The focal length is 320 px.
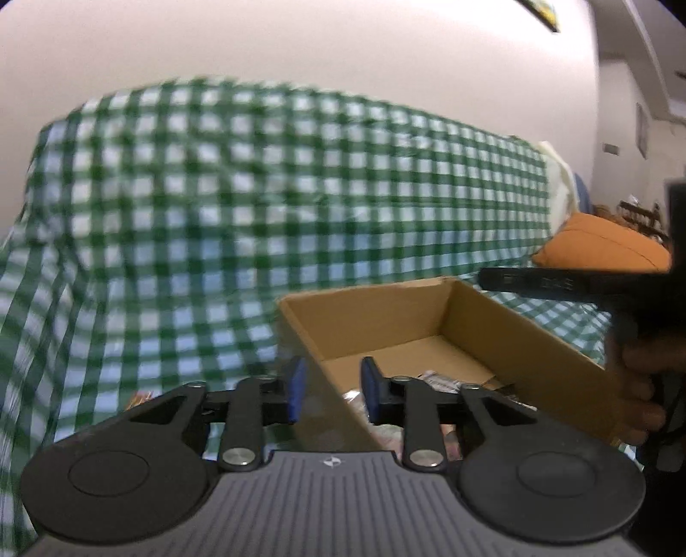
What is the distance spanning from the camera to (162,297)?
0.490 metres

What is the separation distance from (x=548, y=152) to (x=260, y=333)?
1302 millimetres

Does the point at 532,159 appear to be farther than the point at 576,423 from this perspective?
Yes

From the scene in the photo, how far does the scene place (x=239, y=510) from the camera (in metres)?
0.044

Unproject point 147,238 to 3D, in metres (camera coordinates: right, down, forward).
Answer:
(-0.316, -0.082, 0.468)

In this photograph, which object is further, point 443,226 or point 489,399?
point 443,226

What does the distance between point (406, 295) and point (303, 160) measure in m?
0.327

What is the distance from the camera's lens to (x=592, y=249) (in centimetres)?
80.9

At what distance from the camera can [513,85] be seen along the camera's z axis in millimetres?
924

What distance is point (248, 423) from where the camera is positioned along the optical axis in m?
0.071

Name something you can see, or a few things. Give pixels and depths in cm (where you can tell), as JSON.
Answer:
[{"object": "open brown cardboard box", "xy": [527, 334], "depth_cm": 35.4}, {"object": "orange cushion", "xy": [600, 248], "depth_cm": 78.8}, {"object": "orange snack packet", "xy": [139, 398]}]

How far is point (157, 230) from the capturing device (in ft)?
1.554

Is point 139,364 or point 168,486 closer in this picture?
point 168,486

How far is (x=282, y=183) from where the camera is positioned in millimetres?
558

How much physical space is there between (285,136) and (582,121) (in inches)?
70.64

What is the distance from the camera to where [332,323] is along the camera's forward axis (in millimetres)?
399

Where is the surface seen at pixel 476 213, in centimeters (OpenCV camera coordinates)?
(38.6, -20.1, 78.6)

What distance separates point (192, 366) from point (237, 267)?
206mm
